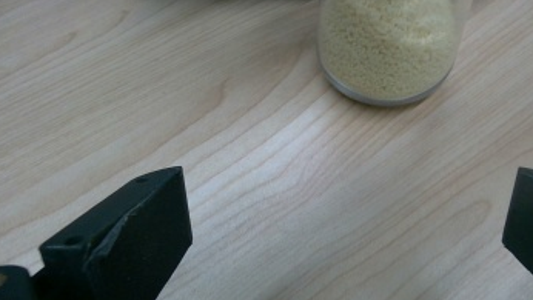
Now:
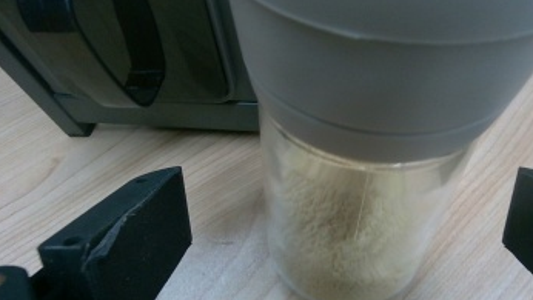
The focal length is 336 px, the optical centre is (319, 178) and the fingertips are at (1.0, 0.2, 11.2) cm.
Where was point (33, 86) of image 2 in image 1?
out of view
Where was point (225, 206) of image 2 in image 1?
[275, 44]
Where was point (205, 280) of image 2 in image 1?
[258, 94]
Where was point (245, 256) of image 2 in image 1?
[294, 76]
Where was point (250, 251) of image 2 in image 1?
[298, 74]
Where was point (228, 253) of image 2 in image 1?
[279, 75]
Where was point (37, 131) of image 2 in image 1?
out of view
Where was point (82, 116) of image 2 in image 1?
out of view
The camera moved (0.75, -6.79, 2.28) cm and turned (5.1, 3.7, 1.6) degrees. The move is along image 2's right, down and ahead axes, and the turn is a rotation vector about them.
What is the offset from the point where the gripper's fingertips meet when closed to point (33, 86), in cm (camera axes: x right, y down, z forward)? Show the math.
Match in image 1: out of view, so can't triangulate
Estimated depth ≈ 15.2 cm
Right of the camera ≈ -13.1 cm
Down from the camera ≈ -4.2 cm
From the fingertips = (right, down, depth) − fingertips = (-13.1, -4.2, 15.2) − (1.0, 0.2, 11.2) = (-14.1, -4.4, 4.0) cm
Between the fingers? no
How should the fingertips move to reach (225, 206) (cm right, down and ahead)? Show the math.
Match in image 1: (275, 44)
Lens distortion: small
Corrected for the turn = (275, 44) rotated by (-5.1, -3.7, -1.6) degrees = (251, 78)
Parallax in y = 78 − 206 = -128 px
Pixels from centre = 78 − 178 = -100 px
Depth = (focal length × move down − pixels from centre × move ahead) ÷ parallax = (336 × (-6.79) − (-100) × 2.28) ÷ (-128) = (-2281.44 − (-228)) ÷ (-128) = -2053.44 ÷ (-128) = 16.0 cm
Right of the camera = (x − centre x) × depth ÷ focal length = (225 − 319) × 16.0 ÷ 336 = -4.5 cm
Down from the camera = (y − centre y) × depth ÷ focal length = (206 − 178) × 16.0 ÷ 336 = 1.3 cm
From the fingertips = (right, down, depth) − fingertips = (-4.5, 1.3, 16.0) − (1.0, 0.2, 11.2) = (-5.5, 1.1, 4.8) cm
Between the fingers? no
